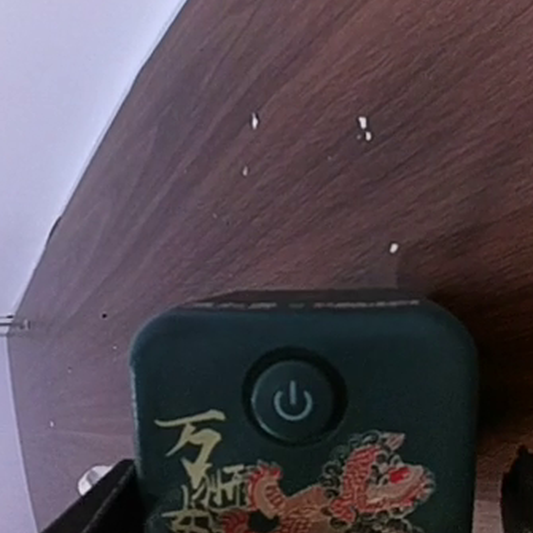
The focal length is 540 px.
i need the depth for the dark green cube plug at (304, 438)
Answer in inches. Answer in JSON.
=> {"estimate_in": 2.9}
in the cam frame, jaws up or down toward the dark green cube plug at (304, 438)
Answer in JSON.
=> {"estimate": "up"}
